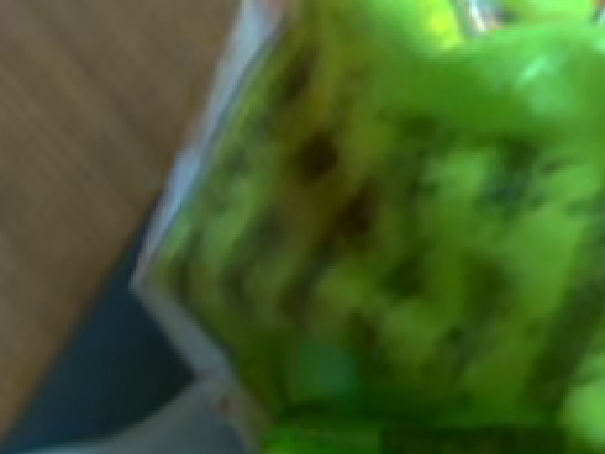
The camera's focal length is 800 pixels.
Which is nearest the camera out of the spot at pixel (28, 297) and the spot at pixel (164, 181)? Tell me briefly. The spot at pixel (28, 297) is closest.
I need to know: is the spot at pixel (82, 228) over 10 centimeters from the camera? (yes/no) yes
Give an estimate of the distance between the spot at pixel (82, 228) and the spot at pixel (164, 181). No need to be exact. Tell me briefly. Roughly 2 centimeters.
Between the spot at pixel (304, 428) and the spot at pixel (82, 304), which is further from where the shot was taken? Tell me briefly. The spot at pixel (82, 304).
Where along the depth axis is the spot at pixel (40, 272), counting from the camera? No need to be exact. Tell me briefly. The depth is 15 centimeters.
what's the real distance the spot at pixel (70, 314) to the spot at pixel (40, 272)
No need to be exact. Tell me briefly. My estimate is 1 centimeter.
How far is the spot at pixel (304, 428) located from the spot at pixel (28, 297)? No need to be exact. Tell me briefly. They're about 8 centimeters apart.
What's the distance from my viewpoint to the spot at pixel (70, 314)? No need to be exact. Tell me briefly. About 16 centimeters.
